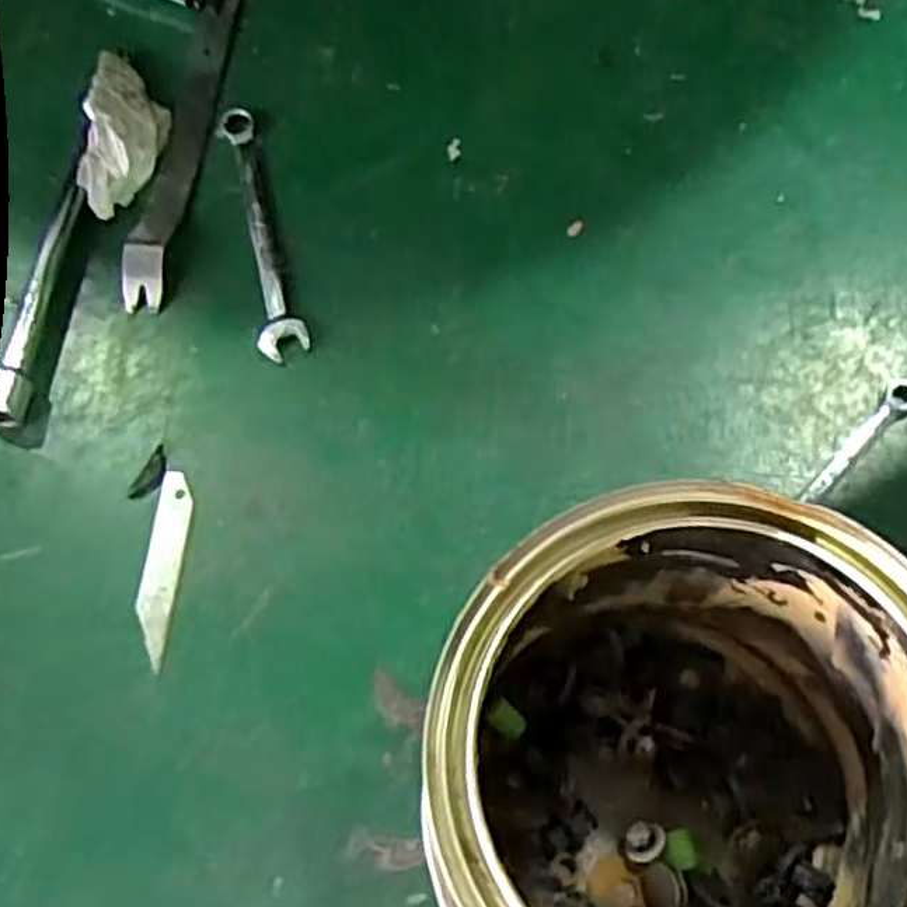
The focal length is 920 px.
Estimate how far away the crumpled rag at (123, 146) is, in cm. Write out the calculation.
Edges: (141, 75), (93, 214)
True size across the line of sight ≈ 8.2 cm
Apparent size = √((141 - 93)² + (214 - 75)²) = 147 px
Depth = focal length · true size / apparent size = 920 · 8.2 / 147 = 51.3 cm
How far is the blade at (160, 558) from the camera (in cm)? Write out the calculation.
Edges: (182, 471), (145, 652)
True size across the line of sight ≈ 8.8 cm
Apparent size = √((182 - 145)² + (652 - 471)²) = 185 px
Depth = focal length · true size / apparent size = 920 · 8.8 / 185 = 43.8 cm
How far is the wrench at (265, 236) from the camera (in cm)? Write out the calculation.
Edges: (233, 106), (284, 364)
True size across the line of sight ≈ 14.3 cm
Apparent size = √((284 - 233)² + (364 - 106)²) = 263 px
Depth = focal length · true size / apparent size = 920 · 14.3 / 263 = 50.0 cm
